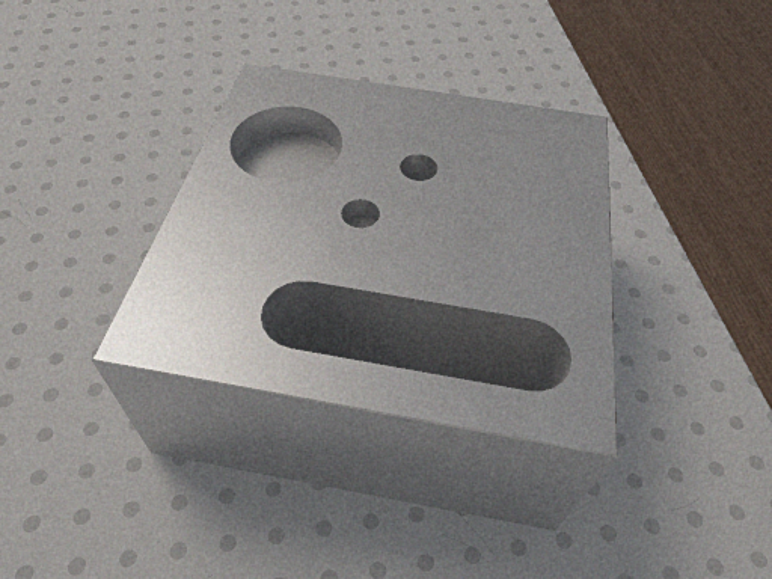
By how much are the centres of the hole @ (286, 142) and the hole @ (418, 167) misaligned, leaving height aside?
About 5.3cm

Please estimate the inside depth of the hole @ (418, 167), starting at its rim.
About 1.0cm

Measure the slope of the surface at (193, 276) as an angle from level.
About 0 degrees

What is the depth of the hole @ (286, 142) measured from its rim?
About 1.4cm

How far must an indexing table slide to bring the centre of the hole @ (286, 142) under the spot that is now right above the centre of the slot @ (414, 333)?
About 10.0cm

